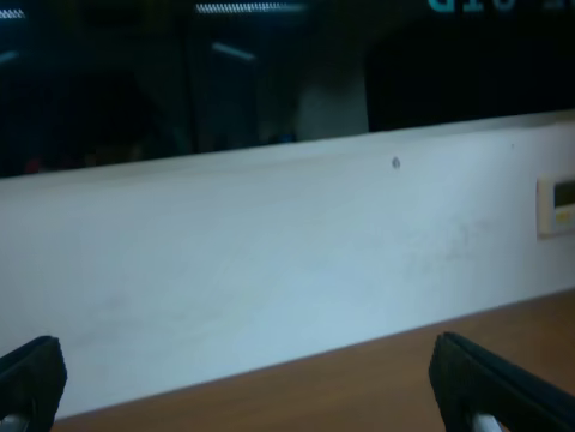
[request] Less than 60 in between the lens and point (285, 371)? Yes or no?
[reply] Yes.
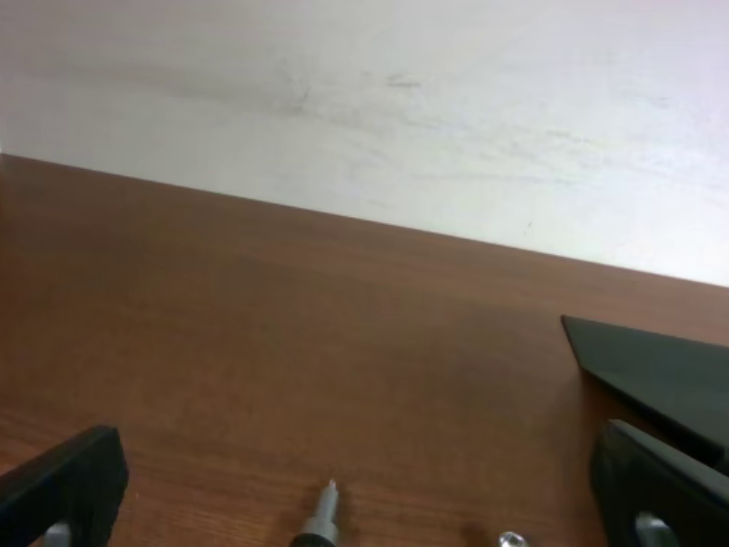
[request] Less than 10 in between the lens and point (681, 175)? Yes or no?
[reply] No.
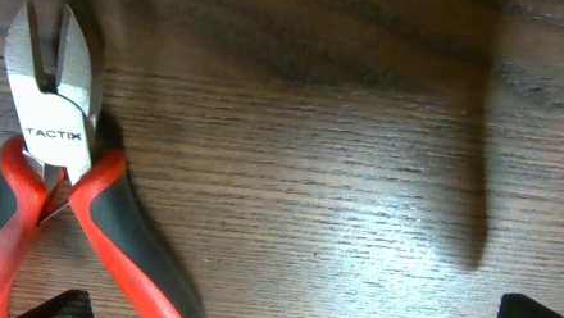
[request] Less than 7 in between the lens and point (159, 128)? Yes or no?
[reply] Yes.
